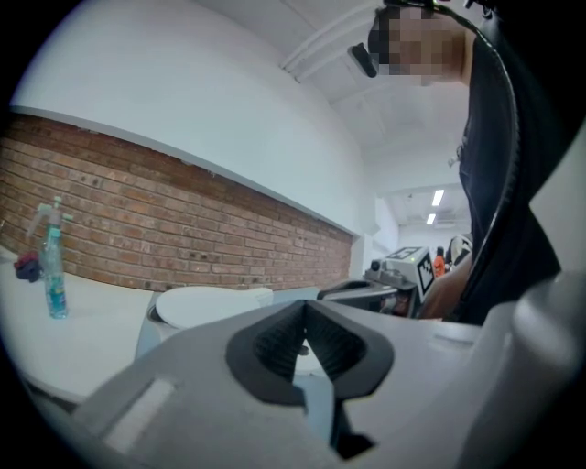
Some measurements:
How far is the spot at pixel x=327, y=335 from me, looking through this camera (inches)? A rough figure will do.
3 in or so.

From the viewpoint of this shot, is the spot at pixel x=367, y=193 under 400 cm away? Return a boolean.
True

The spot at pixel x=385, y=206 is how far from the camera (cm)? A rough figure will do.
327 cm, roughly.

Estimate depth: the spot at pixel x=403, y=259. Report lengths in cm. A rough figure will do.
17 cm from the camera.

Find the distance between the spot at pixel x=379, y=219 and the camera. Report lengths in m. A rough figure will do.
That's 1.92 m.

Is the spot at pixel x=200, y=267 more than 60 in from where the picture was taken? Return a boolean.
False

